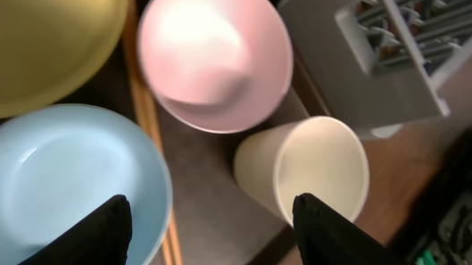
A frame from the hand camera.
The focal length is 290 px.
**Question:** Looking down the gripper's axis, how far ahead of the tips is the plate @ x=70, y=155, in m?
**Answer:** 0.105

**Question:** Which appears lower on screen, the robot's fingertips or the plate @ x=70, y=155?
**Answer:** the robot's fingertips

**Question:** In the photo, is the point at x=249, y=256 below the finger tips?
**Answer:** yes

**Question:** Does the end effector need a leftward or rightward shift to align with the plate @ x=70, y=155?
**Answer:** left

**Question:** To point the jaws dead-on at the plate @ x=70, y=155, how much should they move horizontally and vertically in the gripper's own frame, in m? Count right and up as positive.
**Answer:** -0.103, -0.054

